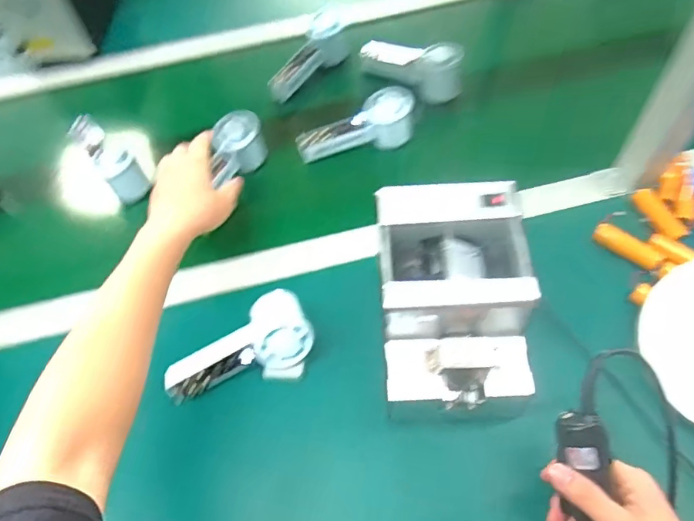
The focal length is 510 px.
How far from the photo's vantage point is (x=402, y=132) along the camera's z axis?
69.7 cm

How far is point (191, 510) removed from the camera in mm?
513

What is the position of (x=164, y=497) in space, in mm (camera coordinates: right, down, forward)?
(-182, 237, 515)

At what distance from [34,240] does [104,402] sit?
0.50m

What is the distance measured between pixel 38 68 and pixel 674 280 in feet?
3.16

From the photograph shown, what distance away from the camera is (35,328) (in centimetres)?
62.5

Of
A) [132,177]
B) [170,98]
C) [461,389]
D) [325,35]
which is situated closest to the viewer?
[461,389]

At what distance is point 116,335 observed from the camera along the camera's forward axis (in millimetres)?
405

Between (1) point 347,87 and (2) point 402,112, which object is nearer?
(2) point 402,112

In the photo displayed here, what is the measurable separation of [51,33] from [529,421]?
87.8 cm

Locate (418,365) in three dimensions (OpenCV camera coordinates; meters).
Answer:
(0.062, 0.092, 0.449)

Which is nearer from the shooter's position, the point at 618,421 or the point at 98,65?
the point at 618,421

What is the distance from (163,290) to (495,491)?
35.5cm

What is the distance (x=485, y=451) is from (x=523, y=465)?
0.04 meters

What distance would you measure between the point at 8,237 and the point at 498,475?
0.71 meters

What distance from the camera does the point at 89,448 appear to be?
35.8 cm

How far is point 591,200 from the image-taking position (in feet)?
2.05

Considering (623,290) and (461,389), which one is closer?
(461,389)

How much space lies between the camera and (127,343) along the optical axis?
408 mm

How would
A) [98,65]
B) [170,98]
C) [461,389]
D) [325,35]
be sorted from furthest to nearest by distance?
1. [170,98]
2. [98,65]
3. [325,35]
4. [461,389]

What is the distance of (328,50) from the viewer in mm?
786

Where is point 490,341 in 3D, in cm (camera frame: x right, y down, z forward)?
(12.6, 7.2, 45.3)

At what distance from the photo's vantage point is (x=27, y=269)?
0.77 m
